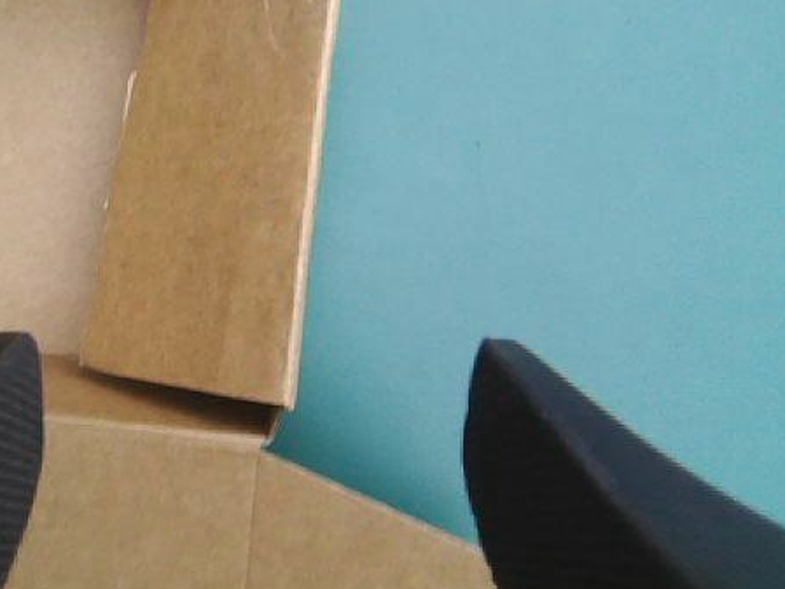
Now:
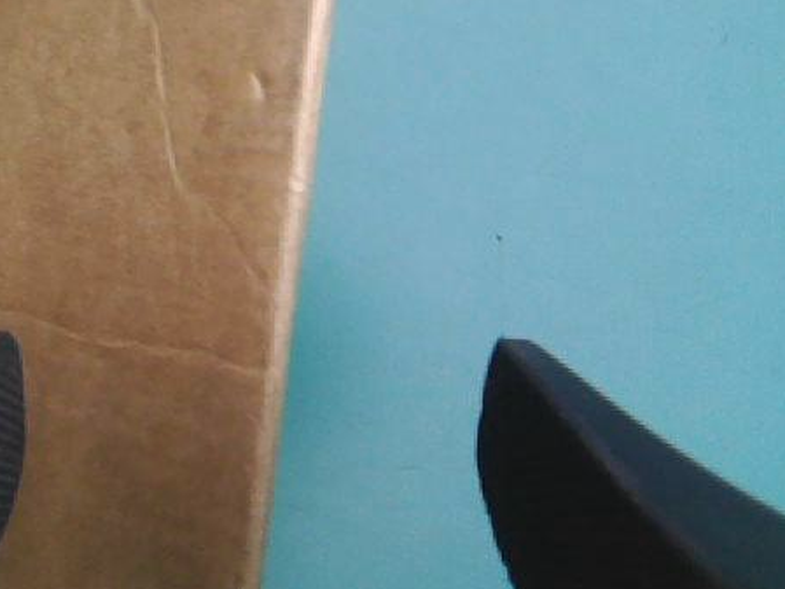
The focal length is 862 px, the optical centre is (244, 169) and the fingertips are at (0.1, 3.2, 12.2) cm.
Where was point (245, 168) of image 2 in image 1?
[305, 30]
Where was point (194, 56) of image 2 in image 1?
out of view
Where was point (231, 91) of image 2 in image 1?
out of view
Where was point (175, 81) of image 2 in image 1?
[273, 1]
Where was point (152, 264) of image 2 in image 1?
[262, 85]
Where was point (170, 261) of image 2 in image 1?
[270, 81]
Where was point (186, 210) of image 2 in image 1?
[278, 58]
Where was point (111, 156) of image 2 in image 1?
[243, 44]
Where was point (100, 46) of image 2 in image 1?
out of view
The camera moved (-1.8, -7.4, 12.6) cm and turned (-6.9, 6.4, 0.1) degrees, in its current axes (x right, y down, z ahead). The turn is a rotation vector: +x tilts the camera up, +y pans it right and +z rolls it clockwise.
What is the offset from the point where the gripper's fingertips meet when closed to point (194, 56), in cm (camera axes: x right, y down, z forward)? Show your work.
Same point in image 1: out of view, so can't triangulate
Depth ≈ 12.7 cm
Right of the camera = (x − centre x) × depth / focal length = (194 − 244) × 12.7 / 862 = -0.7 cm
Down from the camera = (y − centre y) × depth / focal length = (56 − 169) × 12.7 / 862 = -1.7 cm
From the fingertips = (right, down, depth) − fingertips = (-0.7, -1.7, 12.7) − (0.1, 3.2, 12.2) = (-0.8, -4.9, 0.5) cm
If I closed now, would that point be between the fingertips? no
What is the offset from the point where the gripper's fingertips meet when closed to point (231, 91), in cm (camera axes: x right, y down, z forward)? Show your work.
Same point in image 1: out of view, so can't triangulate
Depth ≈ 12.3 cm
Right of the camera = (x − centre x) × depth / focal length = (231 − 244) × 12.3 / 862 = -0.2 cm
Down from the camera = (y − centre y) × depth / focal length = (91 − 169) × 12.3 / 862 = -1.1 cm
From the fingertips = (right, down, depth) − fingertips = (-0.2, -1.1, 12.3) − (0.1, 3.2, 12.2) = (-0.3, -4.3, 0.1) cm
If I closed now, would that point be between the fingertips? no
